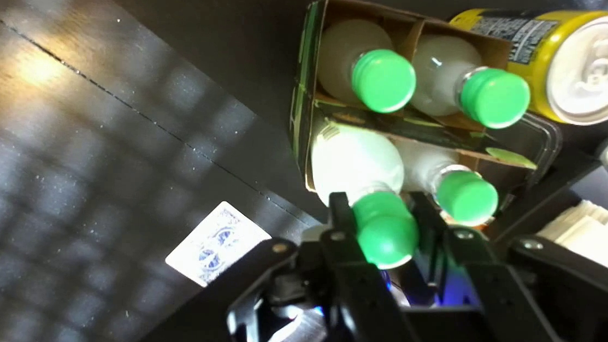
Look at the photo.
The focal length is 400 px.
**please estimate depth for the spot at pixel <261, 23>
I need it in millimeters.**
approx. 317 millimeters

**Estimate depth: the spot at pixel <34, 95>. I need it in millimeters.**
approx. 327 millimeters

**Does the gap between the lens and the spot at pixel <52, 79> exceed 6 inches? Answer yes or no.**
yes

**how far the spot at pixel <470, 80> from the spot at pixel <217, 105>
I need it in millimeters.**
approx. 214 millimeters

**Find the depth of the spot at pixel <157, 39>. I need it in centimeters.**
approx. 31.6 centimeters

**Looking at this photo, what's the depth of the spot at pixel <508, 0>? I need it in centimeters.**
approx. 32.5 centimeters

